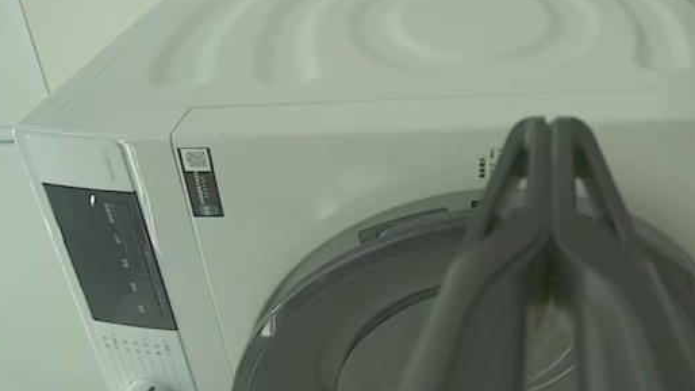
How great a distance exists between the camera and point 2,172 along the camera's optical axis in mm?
1256

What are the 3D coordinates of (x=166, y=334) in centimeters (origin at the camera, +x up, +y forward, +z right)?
(-11.1, 63.1, -14.2)

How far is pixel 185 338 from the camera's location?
63.0cm

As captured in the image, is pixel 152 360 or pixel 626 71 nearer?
pixel 626 71

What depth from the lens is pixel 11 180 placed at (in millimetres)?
1267

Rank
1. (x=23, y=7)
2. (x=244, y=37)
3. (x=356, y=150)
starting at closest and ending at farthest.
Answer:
(x=356, y=150) < (x=244, y=37) < (x=23, y=7)

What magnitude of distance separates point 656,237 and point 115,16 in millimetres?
886

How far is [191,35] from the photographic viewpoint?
640 mm

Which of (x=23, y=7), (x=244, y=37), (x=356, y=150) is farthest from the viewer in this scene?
(x=23, y=7)

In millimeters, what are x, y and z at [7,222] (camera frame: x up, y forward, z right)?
(-35, 1314, -558)

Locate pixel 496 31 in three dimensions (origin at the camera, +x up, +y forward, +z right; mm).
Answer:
(147, 591, 132)

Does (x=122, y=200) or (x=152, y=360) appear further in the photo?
(x=152, y=360)

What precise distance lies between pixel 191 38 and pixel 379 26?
0.167 m

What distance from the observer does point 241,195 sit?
538mm

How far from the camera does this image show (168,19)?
67.6 centimetres

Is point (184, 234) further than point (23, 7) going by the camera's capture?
No

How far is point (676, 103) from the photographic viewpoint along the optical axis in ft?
1.572

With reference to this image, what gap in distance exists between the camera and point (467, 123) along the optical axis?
0.492 m

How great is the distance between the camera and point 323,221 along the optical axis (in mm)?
552

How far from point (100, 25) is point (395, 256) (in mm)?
769

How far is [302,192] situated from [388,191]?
0.064 m

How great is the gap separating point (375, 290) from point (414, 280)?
3.1 centimetres

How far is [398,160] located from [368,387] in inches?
8.78
